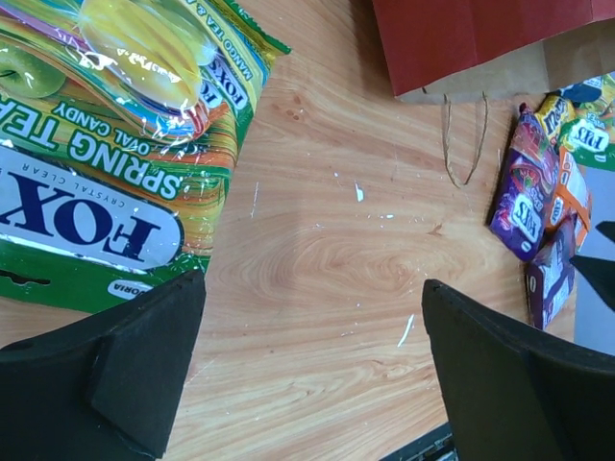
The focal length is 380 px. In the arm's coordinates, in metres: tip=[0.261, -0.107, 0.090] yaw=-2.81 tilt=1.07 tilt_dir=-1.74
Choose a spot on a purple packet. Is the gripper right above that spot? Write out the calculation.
Purple packet: pixel (526, 191)
Spot straight below the gripper: (215, 264)
Error right in the picture ≈ 0.378 m
Error up in the picture ≈ 0.075 m
Picture right, in the arm's axes = (cos(yaw), sin(yaw)) = (cos(-2.81), sin(-2.81)) = (-0.946, -0.326)
Picture up, in the arm's axes = (-sin(yaw), cos(yaw)) = (0.326, -0.946)
Move = error right × picture right + error up × picture up = 0.378 × (-0.946, -0.326) + 0.075 × (0.326, -0.946) = (-0.333, -0.194) m
Target = tip + move = (0.261, -0.107) + (-0.333, -0.194) = (-0.072, -0.301) m
Distance to move = √((-0.333)² + (-0.194)²) = 0.385 m
Lined up (within 0.02 m)? 0.385 ≥ 0.02, so no
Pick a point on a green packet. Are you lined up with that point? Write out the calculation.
Green packet: pixel (122, 132)
Spot straight below the gripper: (215, 264)
Error right in the picture ≈ -0.058 m
Error up in the picture ≈ 0.059 m
Picture right, in the arm's axes = (cos(yaw), sin(yaw)) = (cos(-2.81), sin(-2.81)) = (-0.946, -0.326)
Picture up, in the arm's axes = (-sin(yaw), cos(yaw)) = (0.326, -0.946)
Move = error right × picture right + error up × picture up = -0.058 × (-0.946, -0.326) + 0.059 × (0.326, -0.946) = (0.074, -0.037) m
Target = tip + move = (0.261, -0.107) + (0.074, -0.037) = (0.335, -0.144) m
Distance to move = √(0.074² + (-0.037)²) = 0.083 m
Lined up (within 0.02 m)? 0.083 ≥ 0.02, so no
